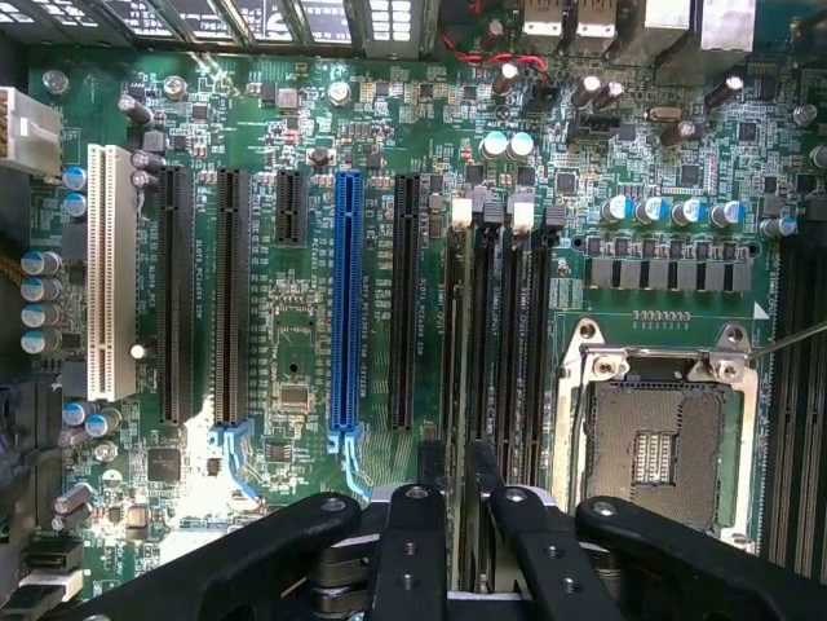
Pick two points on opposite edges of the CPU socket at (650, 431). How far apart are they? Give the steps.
Physical size ≈ 7.7 cm
Opposite edges: (554, 427), (754, 436)
Apparent size = √((754 - 554)² + (436 - 427)²) = 200 px
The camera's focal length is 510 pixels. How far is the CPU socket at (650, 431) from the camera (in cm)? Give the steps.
Distance = focal length × physical size / apparent size = 510 × 7.7 / 200 = 19.6 cm
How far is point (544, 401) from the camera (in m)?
0.187
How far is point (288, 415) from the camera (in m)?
0.185
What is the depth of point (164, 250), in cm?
17.4
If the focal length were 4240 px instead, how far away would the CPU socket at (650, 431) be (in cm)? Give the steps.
Distance = focal length × physical size / apparent size = 4240 × 7.7 / 200 = 163.2 cm
